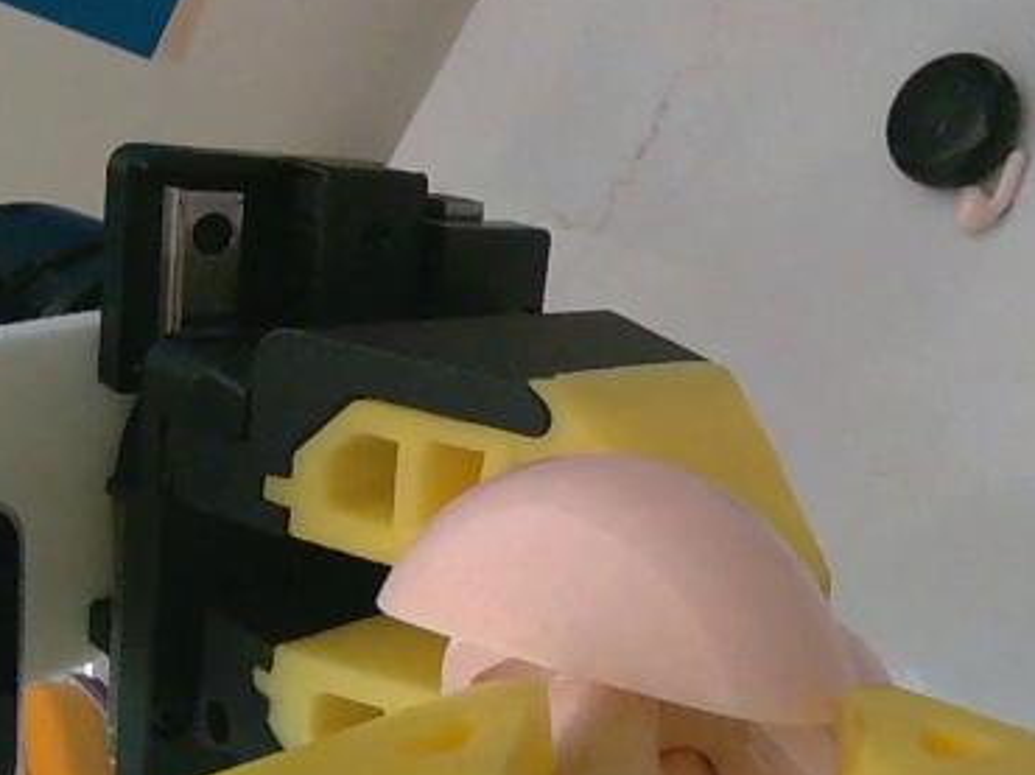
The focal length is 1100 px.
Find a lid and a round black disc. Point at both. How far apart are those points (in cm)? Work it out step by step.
Lid: at (602, 580), depth ≈ 9.0 cm
Round black disc: at (949, 116), depth ≈ 38.3 cm
Offset across the image ≈ 14.0 cm
Depth offset = 38.3 - 9.0 = 29.3 cm
Straight-line distance = √(offset across the image² + depth offset²) = √(14.0² + 29.3²) = 32.5 cm
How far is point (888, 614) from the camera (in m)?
0.378
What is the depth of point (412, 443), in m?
0.124
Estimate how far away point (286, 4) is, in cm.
66.4
